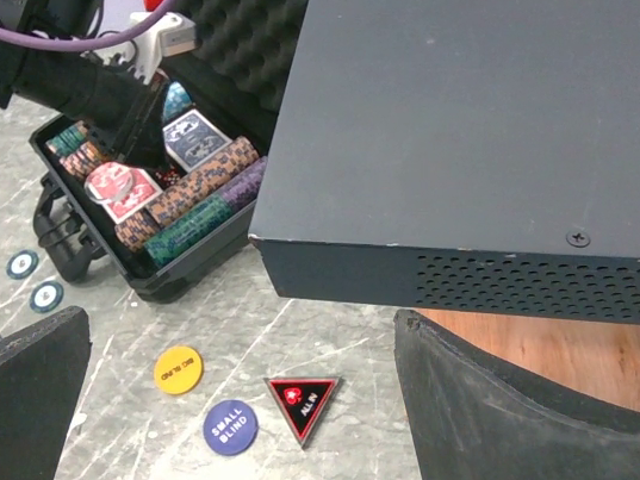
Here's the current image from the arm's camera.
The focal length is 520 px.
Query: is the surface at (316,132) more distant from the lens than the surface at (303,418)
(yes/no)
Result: No.
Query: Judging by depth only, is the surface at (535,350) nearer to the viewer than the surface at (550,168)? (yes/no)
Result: No.
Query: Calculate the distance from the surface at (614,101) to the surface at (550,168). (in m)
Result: 0.035
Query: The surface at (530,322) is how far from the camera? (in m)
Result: 0.455
